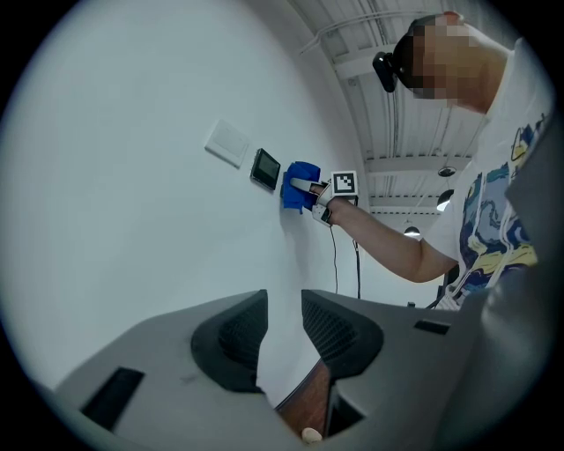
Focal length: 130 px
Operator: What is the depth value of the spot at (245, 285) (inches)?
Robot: Around 12.1 in.
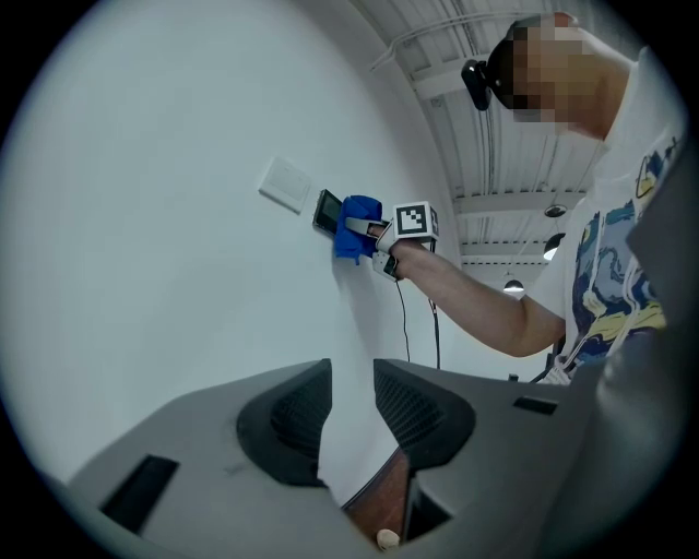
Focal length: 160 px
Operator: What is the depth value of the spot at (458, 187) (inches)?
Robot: Around 93.9 in.
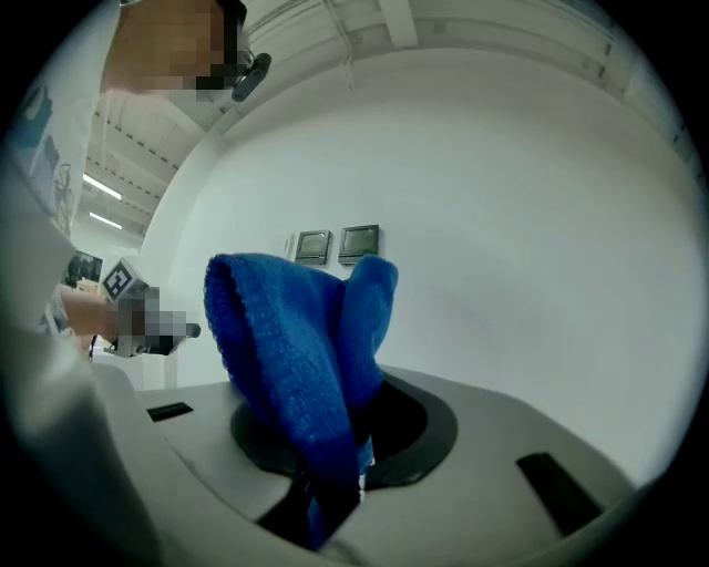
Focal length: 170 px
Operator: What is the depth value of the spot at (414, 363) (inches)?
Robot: Around 10.0 in.
